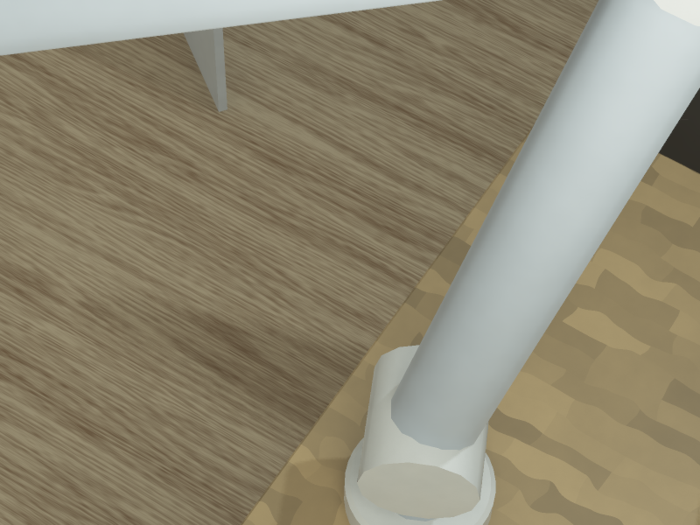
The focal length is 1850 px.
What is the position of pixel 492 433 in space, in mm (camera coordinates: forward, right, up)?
(1523, 117, -141)

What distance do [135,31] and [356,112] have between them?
189.6 centimetres

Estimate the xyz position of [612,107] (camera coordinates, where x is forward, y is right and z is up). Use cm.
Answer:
(98.1, 14.0, 8.2)

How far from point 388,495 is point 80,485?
1201 mm

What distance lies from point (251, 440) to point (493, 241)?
145.5 cm

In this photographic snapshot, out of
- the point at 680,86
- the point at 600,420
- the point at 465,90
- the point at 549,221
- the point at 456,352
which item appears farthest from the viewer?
the point at 465,90

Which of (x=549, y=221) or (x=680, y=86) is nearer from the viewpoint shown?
(x=680, y=86)

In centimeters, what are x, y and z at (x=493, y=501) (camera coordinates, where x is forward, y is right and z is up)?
(145.5, 11.3, -18.8)

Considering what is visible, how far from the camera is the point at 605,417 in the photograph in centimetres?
153.3

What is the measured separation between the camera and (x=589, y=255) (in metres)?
1.12

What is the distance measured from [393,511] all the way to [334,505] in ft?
0.32

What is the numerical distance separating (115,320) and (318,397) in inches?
12.44

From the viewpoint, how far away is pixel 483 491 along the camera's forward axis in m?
1.46

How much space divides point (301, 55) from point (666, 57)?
200.1cm

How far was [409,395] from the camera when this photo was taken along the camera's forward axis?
51.63 inches

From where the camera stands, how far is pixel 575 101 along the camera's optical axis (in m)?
1.00

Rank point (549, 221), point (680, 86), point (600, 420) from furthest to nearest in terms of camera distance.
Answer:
point (600, 420), point (549, 221), point (680, 86)

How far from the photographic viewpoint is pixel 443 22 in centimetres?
295.6

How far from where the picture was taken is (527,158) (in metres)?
1.07

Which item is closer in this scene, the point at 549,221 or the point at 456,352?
the point at 549,221

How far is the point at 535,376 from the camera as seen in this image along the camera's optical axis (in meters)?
1.55

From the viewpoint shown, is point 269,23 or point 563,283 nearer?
point 563,283

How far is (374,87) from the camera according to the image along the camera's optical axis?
9.458ft
